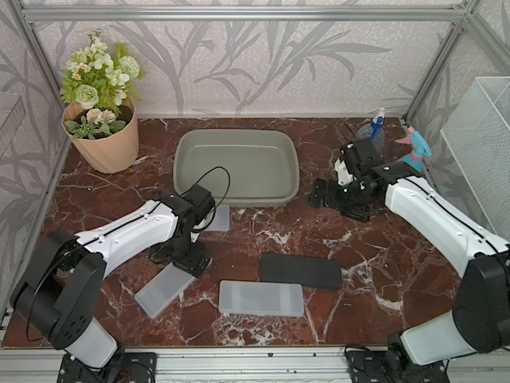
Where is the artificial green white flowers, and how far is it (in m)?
(97, 81), 0.919 m
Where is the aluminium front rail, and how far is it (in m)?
(32, 374), 0.759 m
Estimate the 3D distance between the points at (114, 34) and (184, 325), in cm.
79.6
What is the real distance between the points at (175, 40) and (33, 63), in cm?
42.7
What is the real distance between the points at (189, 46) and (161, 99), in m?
0.236
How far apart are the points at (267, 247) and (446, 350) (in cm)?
44.9
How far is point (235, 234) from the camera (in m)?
0.959
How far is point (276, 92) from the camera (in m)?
1.210
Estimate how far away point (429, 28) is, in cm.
102.7
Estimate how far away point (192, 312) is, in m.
0.835
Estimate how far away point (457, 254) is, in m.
0.484
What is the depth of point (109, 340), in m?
0.629
